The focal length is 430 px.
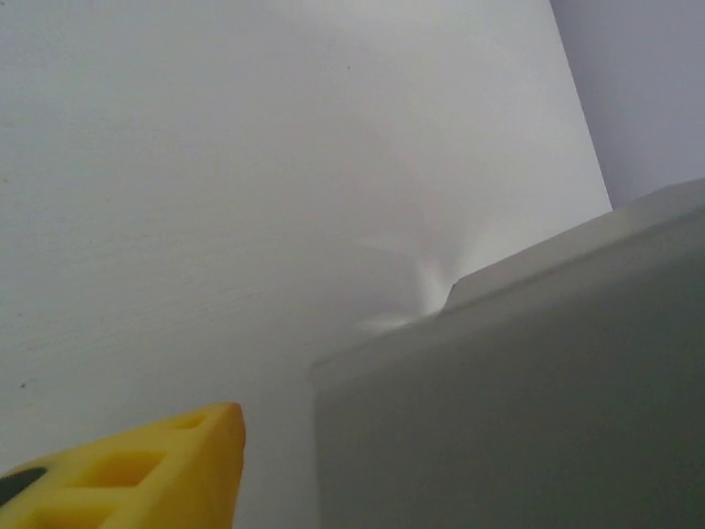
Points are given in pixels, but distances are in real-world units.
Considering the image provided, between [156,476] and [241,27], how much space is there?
0.229m

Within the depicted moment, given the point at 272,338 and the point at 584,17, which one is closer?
the point at 272,338

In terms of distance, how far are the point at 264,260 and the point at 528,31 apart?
0.505 meters

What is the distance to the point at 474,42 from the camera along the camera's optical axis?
0.419m

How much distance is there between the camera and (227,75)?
21.5 centimetres

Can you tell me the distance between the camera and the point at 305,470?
0.630 ft

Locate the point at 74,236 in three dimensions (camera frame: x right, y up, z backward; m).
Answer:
(-0.099, 0.010, -0.154)

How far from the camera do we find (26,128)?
0.152 meters

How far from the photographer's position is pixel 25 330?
13.9cm

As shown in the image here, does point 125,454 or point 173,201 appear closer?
point 125,454

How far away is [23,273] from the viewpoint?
0.466ft

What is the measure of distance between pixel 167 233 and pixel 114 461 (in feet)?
0.402

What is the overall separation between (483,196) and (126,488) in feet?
1.147

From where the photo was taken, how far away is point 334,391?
0.204 m

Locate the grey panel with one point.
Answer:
(518, 408)

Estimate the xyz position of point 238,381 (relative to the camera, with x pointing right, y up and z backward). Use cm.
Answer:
(-4.7, -5.0, -18.4)

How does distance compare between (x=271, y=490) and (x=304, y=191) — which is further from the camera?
(x=304, y=191)

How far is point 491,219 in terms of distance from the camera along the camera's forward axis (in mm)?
367
